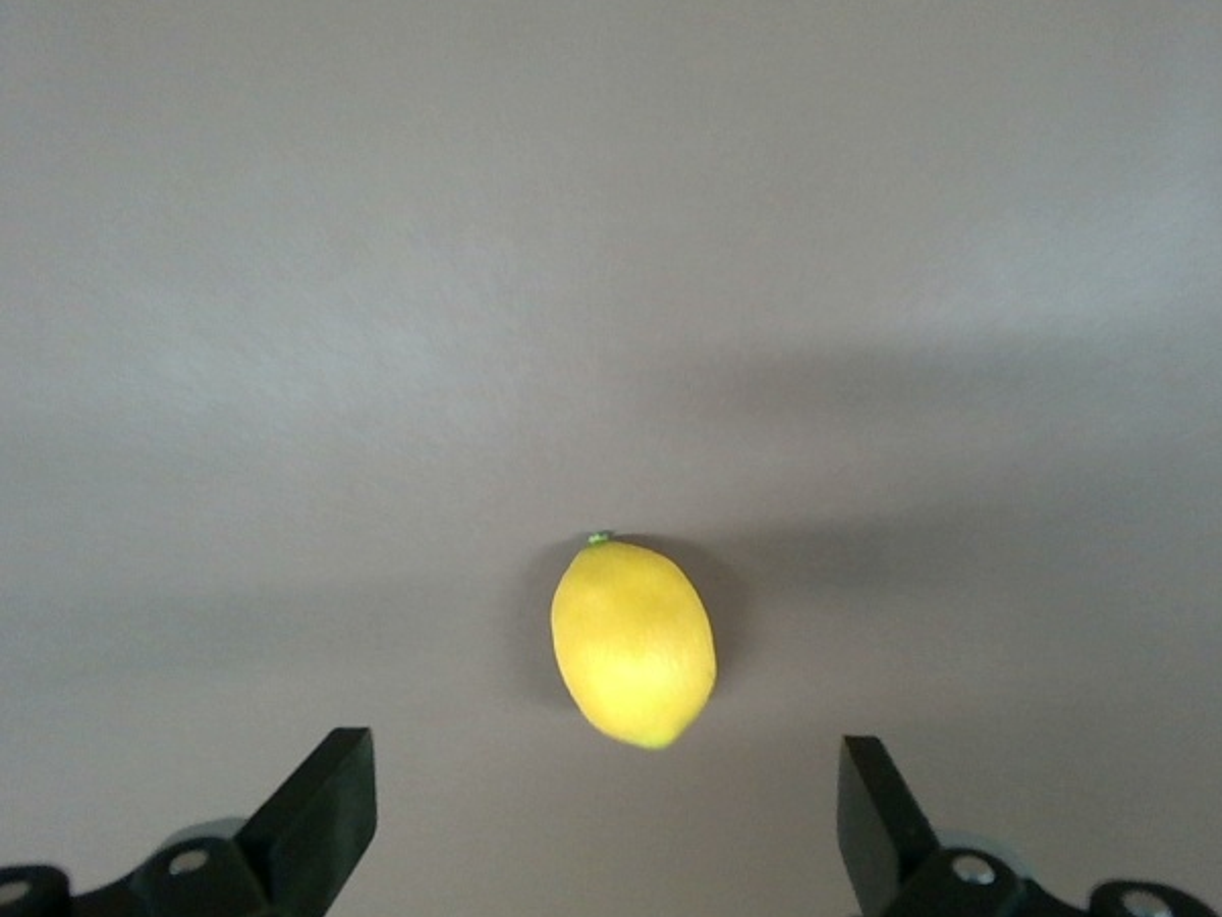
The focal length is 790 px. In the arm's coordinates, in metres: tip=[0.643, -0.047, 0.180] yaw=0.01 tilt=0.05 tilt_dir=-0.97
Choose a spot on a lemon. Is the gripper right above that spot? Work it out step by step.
Lemon: at (632, 628)
Spot straight below the gripper: (620, 601)
Offset right in the image ≈ 0.004 m
Offset up in the image ≈ -0.009 m
Image right, in the arm's axes = (cos(yaw), sin(yaw)) = (cos(0.01), sin(0.01)) = (1.000, 0.010)
Image up, in the arm's axes = (-sin(yaw), cos(yaw)) = (-0.010, 1.000)
Move = offset right × image right + offset up × image up = 0.004 × (1.000, 0.010) + (-0.009) × (-0.010, 1.000) = (0.004, -0.009) m
Target = tip + move = (0.643, -0.047) + (0.004, -0.009) = (0.647, -0.056) m
Distance to move = √(0.004² + (-0.009)²) = 0.010 m
Lined up (within 0.02 m)? 0.010 < 0.02, so yes
